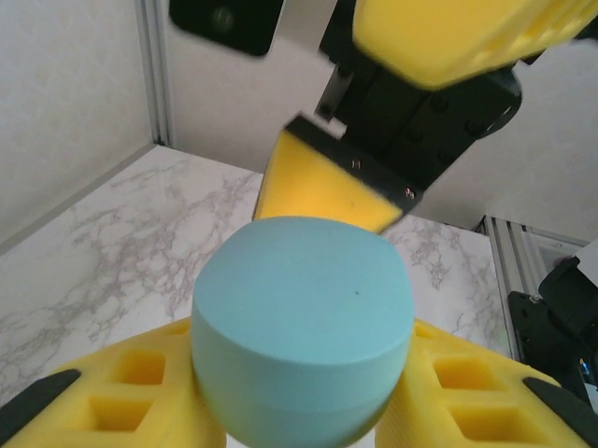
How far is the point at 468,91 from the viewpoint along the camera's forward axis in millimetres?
121

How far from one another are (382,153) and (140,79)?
2.411 feet

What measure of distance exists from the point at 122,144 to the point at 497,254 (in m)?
0.752

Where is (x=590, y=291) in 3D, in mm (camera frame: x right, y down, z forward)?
(319, 74, 393)

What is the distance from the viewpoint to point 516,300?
1.814ft

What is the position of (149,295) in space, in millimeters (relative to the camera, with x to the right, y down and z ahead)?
(-195, 95, 484)

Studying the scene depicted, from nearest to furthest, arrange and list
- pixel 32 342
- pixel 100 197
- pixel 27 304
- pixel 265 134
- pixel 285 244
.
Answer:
pixel 285 244 → pixel 32 342 → pixel 27 304 → pixel 100 197 → pixel 265 134

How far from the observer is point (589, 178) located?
654 mm

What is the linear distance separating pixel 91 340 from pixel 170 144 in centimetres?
53.2

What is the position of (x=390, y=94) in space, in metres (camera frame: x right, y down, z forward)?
(0.035, -0.048, 0.136)

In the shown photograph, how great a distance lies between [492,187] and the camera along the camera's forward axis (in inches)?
27.96

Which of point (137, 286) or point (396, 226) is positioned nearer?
point (137, 286)

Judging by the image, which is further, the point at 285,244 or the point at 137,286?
the point at 137,286

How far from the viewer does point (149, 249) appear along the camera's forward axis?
550 millimetres

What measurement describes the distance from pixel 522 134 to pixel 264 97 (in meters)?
0.483

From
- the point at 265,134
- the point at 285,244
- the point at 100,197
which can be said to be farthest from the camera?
the point at 265,134

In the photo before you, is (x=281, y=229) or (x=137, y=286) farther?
(x=137, y=286)

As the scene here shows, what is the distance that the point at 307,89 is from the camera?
0.706 metres

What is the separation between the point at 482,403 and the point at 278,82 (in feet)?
2.387

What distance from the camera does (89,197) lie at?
625 mm

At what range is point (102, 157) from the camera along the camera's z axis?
696mm

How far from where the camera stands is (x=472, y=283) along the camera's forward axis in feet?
1.919

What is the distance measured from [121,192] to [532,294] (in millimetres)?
711
